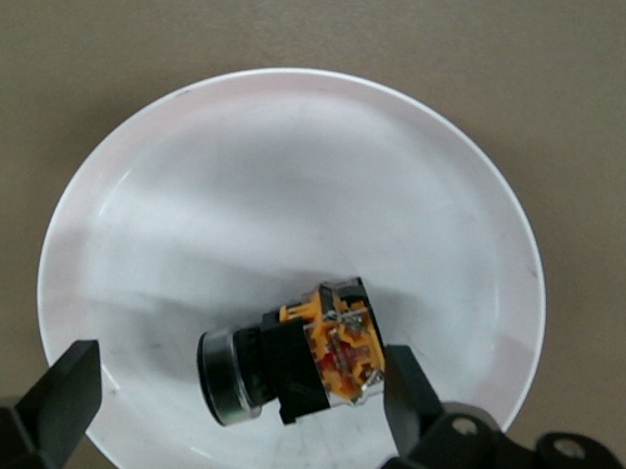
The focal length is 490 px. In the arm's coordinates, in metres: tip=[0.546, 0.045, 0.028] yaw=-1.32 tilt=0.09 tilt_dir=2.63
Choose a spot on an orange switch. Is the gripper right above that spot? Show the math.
Orange switch: pixel (294, 368)
Going straight down, the gripper lands at: (246, 355)
Error right in the picture ≈ 0.017 m
Error up in the picture ≈ -0.003 m
Picture right, in the arm's axes = (cos(yaw), sin(yaw)) = (cos(-1.32), sin(-1.32)) = (0.248, -0.969)
Picture up, in the arm's axes = (-sin(yaw), cos(yaw)) = (0.969, 0.248)
Move = error right * picture right + error up * picture up = 0.017 * (0.248, -0.969) + (-0.003) * (0.969, 0.248) = (0.001, -0.017) m
Goal = tip + move = (0.546, 0.045) + (0.001, -0.017) = (0.547, 0.028) m
Length of the move = sqrt(0.001^2 + (-0.017)^2) = 0.017 m
Lined up (within 0.02 m)? 0.017 < 0.02, so yes
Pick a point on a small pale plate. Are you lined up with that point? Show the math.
Small pale plate: pixel (288, 165)
Going straight down, the gripper lands at: (246, 355)
Error right in the picture ≈ 0.014 m
Error up in the picture ≈ 0.060 m
Picture right, in the arm's axes = (cos(yaw), sin(yaw)) = (cos(-1.32), sin(-1.32)) = (0.248, -0.969)
Picture up, in the arm's axes = (-sin(yaw), cos(yaw)) = (0.969, 0.248)
Move = error right * picture right + error up * picture up = 0.014 * (0.248, -0.969) + 0.060 * (0.969, 0.248) = (0.062, 0.001) m
Goal = tip + move = (0.546, 0.045) + (0.062, 0.001) = (0.608, 0.046) m
Length of the move = sqrt(0.062^2 + 0.001^2) = 0.062 m
Lined up (within 0.02 m)? 0.062 >= 0.02, so no
